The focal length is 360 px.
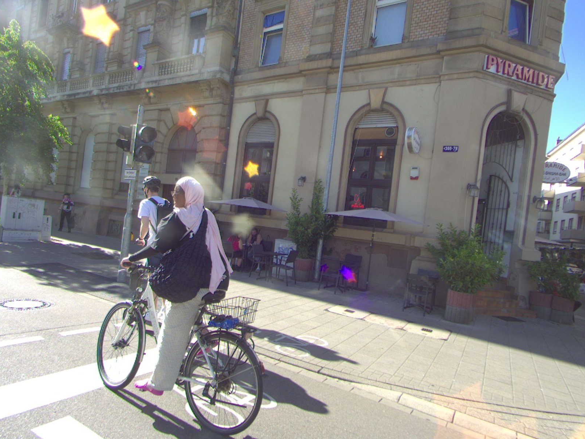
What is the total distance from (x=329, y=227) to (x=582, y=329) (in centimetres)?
648

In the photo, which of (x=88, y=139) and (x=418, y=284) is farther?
(x=88, y=139)

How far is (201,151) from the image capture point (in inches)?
534

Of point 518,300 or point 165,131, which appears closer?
point 518,300

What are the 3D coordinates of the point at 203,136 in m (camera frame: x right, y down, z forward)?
(-3.36, -3.00, 13.57)

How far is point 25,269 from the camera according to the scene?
7813 mm

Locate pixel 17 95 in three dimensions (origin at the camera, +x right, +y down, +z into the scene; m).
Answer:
(-9.38, -4.06, 12.18)

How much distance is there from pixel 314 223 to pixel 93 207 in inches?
484

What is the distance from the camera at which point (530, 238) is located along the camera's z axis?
975 centimetres

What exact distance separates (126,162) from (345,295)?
12.7m

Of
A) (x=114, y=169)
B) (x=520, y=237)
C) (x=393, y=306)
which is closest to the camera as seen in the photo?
(x=393, y=306)

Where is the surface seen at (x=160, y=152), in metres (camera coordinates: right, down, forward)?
(-5.43, -2.66, 14.83)

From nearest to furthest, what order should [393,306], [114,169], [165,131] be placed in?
1. [393,306]
2. [165,131]
3. [114,169]

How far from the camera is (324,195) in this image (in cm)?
1043

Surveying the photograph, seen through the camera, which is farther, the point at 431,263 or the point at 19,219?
the point at 19,219

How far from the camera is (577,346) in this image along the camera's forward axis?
6866 millimetres

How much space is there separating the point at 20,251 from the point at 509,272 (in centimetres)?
1339

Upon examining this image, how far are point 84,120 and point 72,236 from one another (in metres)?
5.93

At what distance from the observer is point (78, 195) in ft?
59.1

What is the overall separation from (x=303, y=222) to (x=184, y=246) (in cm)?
792

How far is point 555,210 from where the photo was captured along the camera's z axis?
46.7m

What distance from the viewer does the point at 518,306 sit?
9.33 metres

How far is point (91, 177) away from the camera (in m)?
17.4
